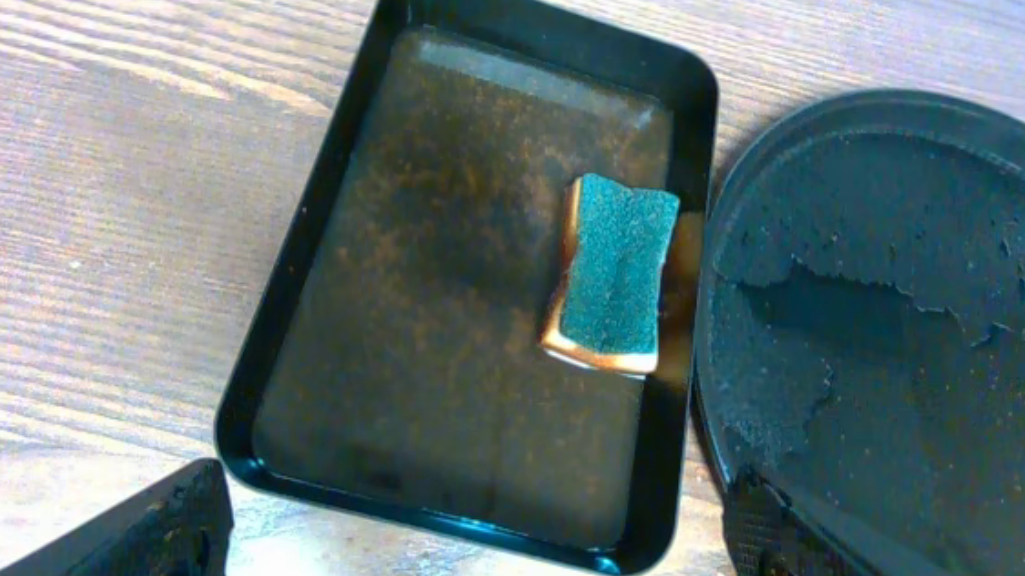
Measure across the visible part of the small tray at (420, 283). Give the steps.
True span ≈ 26.5 cm
Edge pixels: (430, 529), (566, 11)
Apparent span = sqrt((566 - 430)^2 + (529 - 11)^2) = 536 px
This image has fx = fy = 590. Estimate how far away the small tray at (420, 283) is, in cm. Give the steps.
Depth = focal length * true span / apparent span = 590 * 26.5 / 536 = 29.2 cm
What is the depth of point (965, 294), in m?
0.35
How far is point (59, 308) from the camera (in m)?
0.26
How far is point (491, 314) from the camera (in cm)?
29.3
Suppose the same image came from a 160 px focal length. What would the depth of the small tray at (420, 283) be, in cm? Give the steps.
Depth = focal length * true span / apparent span = 160 * 26.5 / 536 = 7.9 cm
